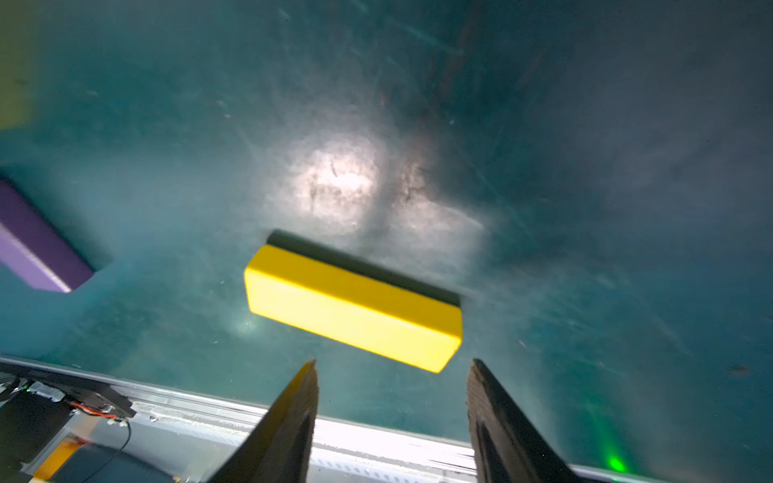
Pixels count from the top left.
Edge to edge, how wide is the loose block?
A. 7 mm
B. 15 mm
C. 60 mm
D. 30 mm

D

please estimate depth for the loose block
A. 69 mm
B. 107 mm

B

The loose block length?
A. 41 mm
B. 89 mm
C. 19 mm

B

